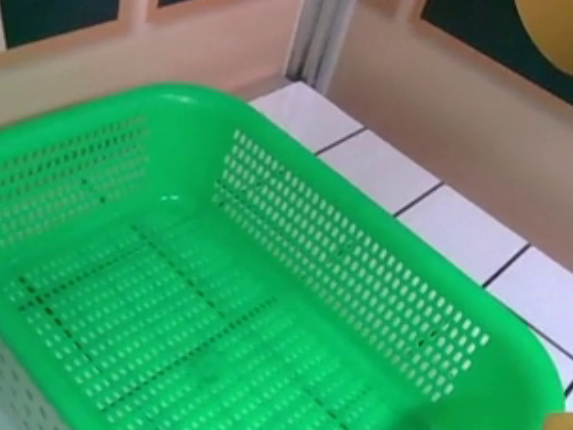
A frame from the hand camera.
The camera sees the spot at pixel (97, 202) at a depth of 576 mm.
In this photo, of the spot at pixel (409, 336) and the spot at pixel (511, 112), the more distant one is the spot at pixel (511, 112).
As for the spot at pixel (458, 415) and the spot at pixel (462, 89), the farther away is the spot at pixel (462, 89).
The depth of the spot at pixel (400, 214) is 691 mm.
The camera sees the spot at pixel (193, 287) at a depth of 561 mm.
